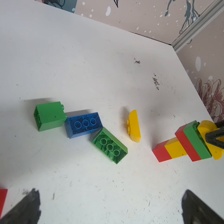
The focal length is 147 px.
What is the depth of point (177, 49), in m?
0.78
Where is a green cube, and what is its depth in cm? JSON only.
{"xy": [48, 116], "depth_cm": 22.7}
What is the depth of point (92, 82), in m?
0.35
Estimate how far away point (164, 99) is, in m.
0.49
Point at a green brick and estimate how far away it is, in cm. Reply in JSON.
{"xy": [109, 145], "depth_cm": 27.5}
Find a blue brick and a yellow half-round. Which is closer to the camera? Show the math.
Blue brick: at (84, 124), depth ≈ 27.8 cm
Yellow half-round: at (135, 126), depth ≈ 31.8 cm
Depths: 27.8 < 31.8
Answer: blue brick
